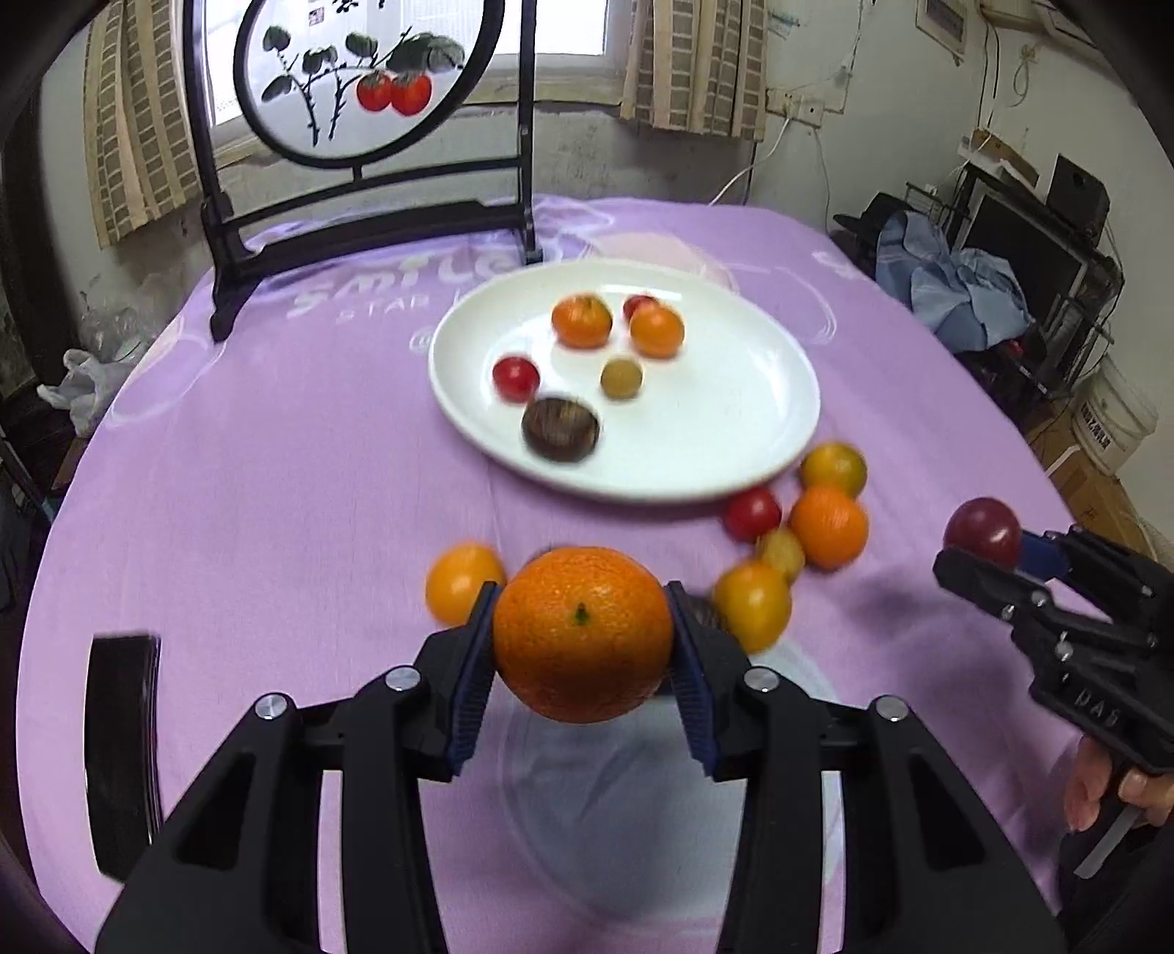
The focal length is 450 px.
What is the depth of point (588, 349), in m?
0.318
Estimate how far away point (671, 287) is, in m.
0.356
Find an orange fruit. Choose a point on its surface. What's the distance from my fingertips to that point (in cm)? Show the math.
Where the fingertips would meet: pixel (579, 601), depth ≈ 13.1 cm
Orange fruit: pixel (580, 621), depth ≈ 9.3 cm
Ahead = object depth − fingertip depth = 9.3 − 13.1 = -3.8 cm
Right of the fingertips ≈ 0.0 cm
Down from the fingertips ≈ -0.6 cm
Total distance = √(ahead² + right² + down²) = √((-3.8)² + 0.0² + (-0.6)²) = 3.8 cm
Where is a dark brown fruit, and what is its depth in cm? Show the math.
Pixel: (560, 428)
Opposite edges: (523, 417), (597, 442)
Size in the image = √((597 − 523)² + (442 − 417)²) = 78 px
True size ≈ 4.1 cm
Depth = focal length × true size / size in the image = 450 × 4.1 / 78 = 23.7 cm
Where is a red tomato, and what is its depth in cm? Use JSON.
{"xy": [752, 514], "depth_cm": 21.4}
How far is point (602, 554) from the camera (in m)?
0.106
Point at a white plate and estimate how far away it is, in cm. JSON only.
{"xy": [723, 415], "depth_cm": 28.2}
